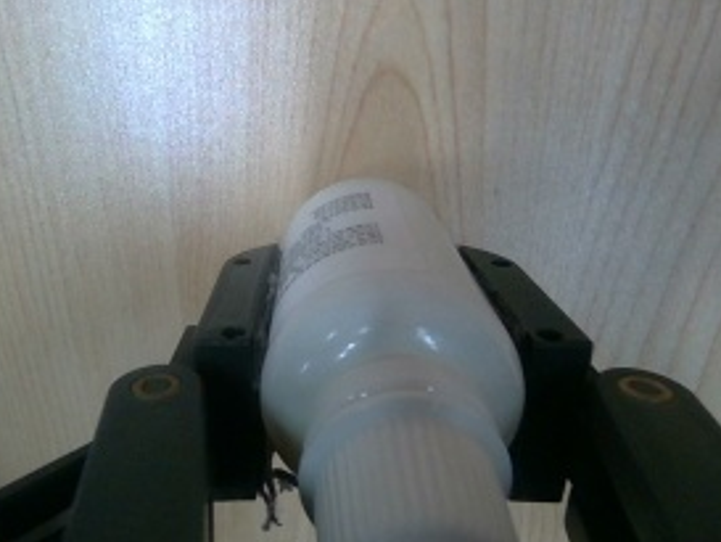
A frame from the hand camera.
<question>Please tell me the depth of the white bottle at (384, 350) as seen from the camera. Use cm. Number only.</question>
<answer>7.0</answer>
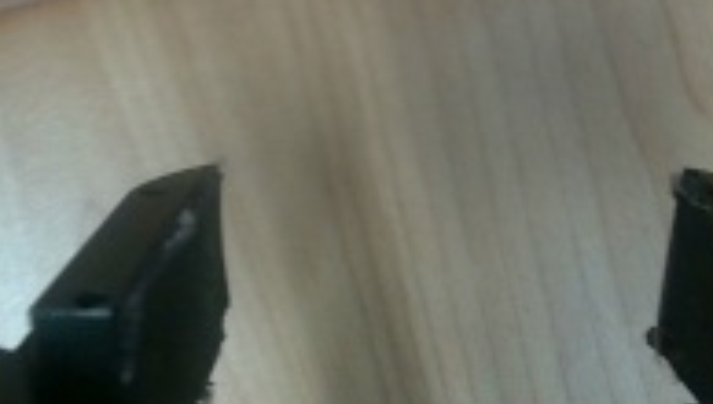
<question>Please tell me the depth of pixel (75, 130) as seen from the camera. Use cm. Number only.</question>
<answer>15.5</answer>
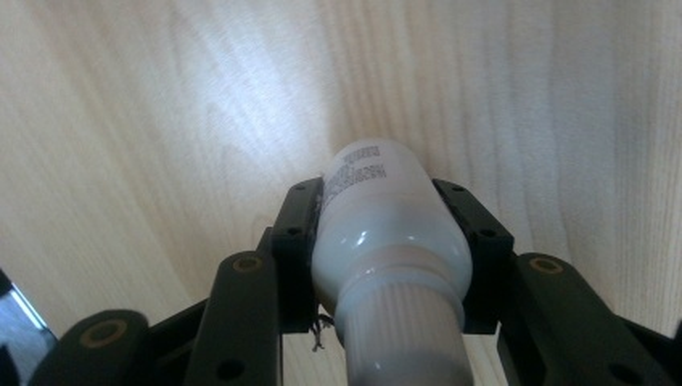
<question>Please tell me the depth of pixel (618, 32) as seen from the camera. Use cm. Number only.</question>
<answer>10.5</answer>
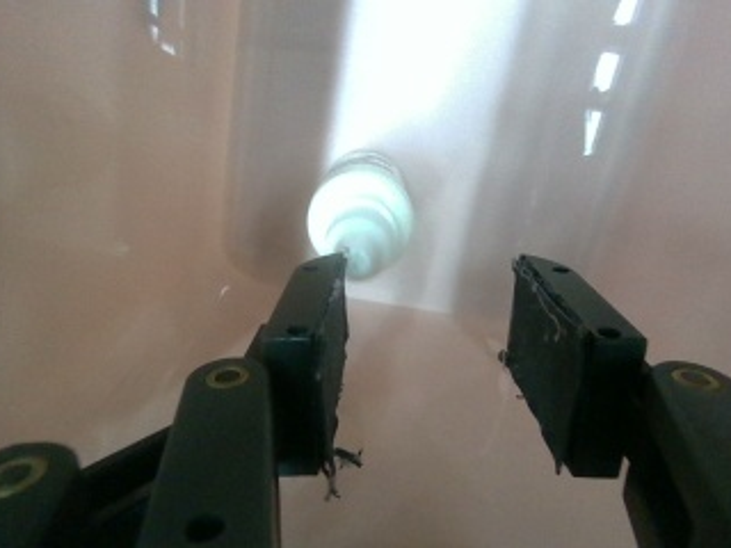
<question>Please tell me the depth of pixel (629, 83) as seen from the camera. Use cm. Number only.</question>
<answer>17.0</answer>
